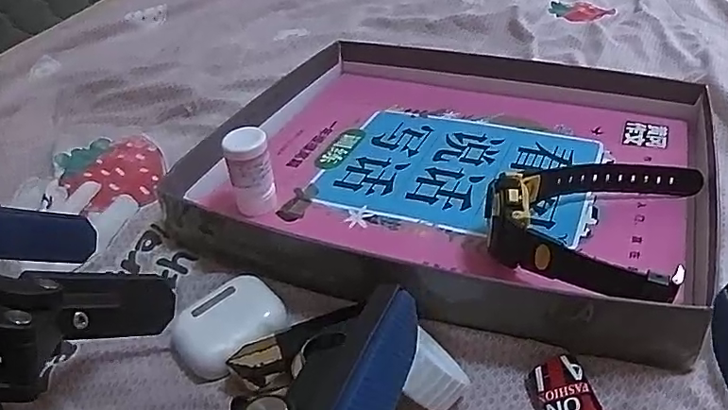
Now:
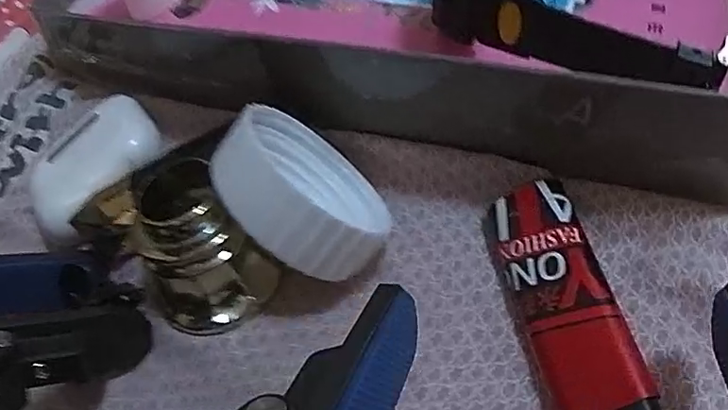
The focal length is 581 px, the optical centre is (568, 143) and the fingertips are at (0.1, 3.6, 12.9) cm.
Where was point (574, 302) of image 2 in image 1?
out of view
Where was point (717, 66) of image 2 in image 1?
[672, 285]
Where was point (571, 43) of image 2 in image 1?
[581, 272]
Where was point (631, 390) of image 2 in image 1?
out of view
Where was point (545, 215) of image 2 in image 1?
[566, 376]
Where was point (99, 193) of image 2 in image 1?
[246, 346]
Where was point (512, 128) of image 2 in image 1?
[542, 324]
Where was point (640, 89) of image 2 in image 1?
[623, 302]
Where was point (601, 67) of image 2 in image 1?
[599, 288]
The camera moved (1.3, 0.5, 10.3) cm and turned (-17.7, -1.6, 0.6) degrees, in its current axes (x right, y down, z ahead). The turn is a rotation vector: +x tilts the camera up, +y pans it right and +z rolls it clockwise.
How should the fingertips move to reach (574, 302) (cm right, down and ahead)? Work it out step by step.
Same point in image 1: out of view, so can't triangulate
Depth: about 13.5 cm
Right of the camera = (x - centre x) * depth / focal length = (574 - 568) * 13.5 / 581 = 0.1 cm
Down from the camera = (y - centre y) * depth / focal length = (302 - 143) * 13.5 / 581 = 3.7 cm
Offset = (right, down, depth) - fingertips = (0.1, 3.7, 13.5) - (0.1, 3.6, 12.9) = (0.0, 0.1, 0.6) cm
Between the fingers? maybe
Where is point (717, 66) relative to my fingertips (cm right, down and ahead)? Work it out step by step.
Same point in image 1: (672, 285)
Lens distortion: too large to triangulate
Depth: about 15.6 cm
Right of the camera = (x - centre x) * depth / focal length = (717 - 568) * 15.6 / 581 = 4.0 cm
Down from the camera = (y - centre y) * depth / focal length = (66 - 143) * 15.6 / 581 = -2.1 cm
Offset = (right, down, depth) - fingertips = (4.0, -2.1, 15.6) - (0.1, 3.6, 12.9) = (3.9, -5.7, 2.7) cm
Between the fingers? no
